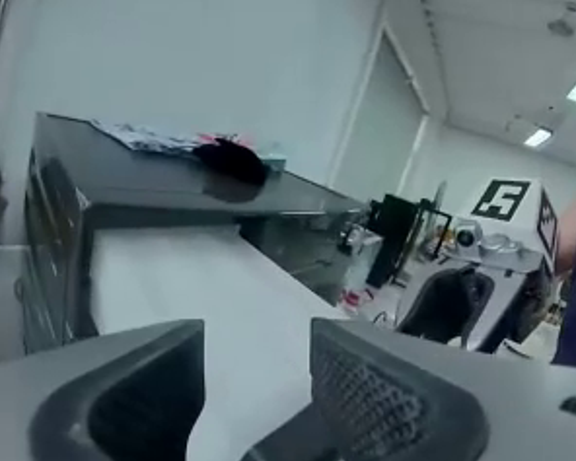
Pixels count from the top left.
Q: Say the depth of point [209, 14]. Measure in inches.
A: Roughly 36 inches from the viewpoint.
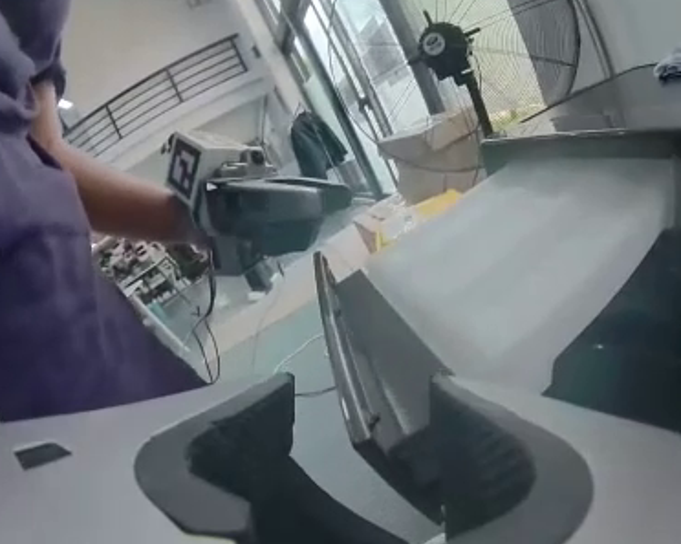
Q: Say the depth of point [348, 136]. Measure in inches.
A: Roughly 129 inches from the viewpoint.
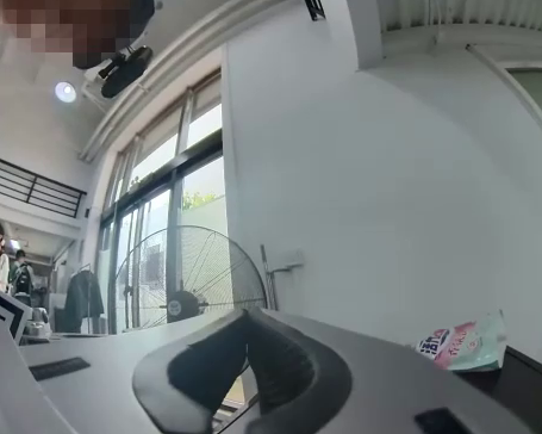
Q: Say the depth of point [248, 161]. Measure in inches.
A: Roughly 49 inches from the viewpoint.
